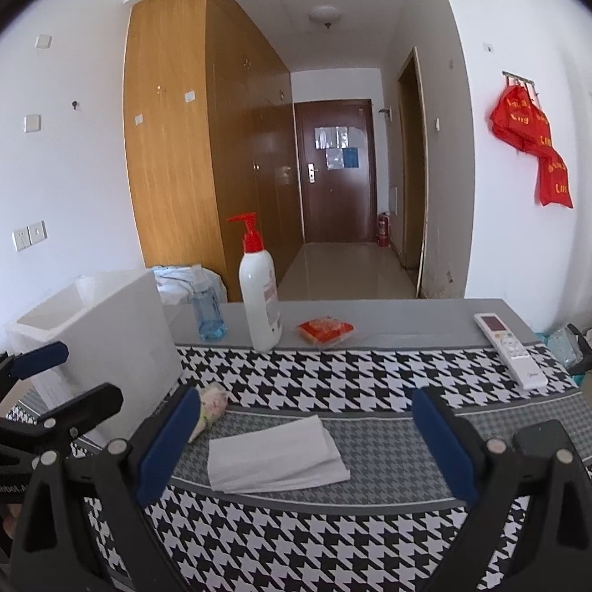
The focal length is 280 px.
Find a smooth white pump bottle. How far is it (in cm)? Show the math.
Position in the image: (258, 284)
Opposite edges: (240, 285), (275, 279)
Size in pixels = √((275 - 240)² + (285 - 279)²) = 36 px
Real size ≈ 5.0 cm
Depth = focal length × real size / size in pixels = 280 × 5.0 / 36 = 38.9 cm
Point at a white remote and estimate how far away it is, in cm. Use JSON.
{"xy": [518, 360], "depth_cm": 29.8}
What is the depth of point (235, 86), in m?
1.33
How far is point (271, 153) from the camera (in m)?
2.23
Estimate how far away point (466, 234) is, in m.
1.18
